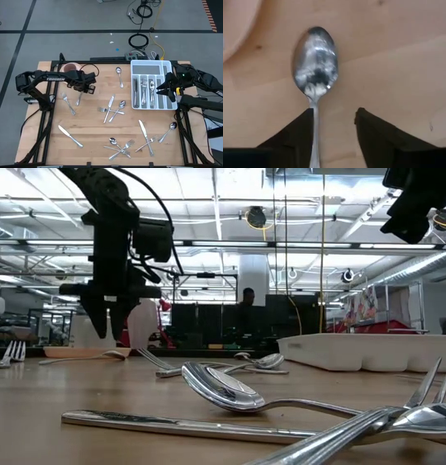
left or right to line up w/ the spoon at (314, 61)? Left
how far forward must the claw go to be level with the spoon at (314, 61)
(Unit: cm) About 2.7 cm
